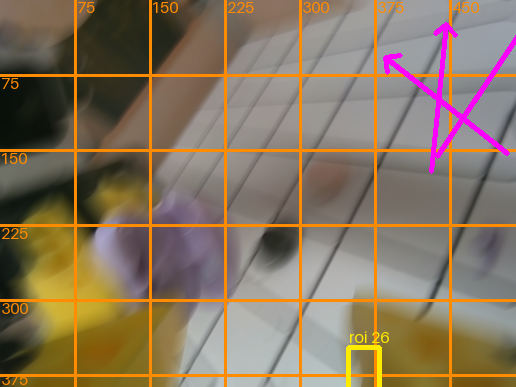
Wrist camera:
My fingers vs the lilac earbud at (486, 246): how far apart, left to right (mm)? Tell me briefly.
About 167 mm right, I think.
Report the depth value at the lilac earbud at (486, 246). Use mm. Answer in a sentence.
The depth is 234 mm.
